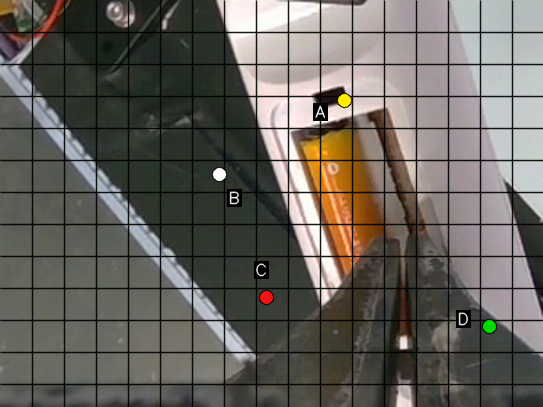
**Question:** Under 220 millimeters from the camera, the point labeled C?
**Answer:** no

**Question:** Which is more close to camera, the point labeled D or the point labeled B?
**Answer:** the point labeled D

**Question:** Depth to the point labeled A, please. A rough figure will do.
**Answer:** 143 millimeters

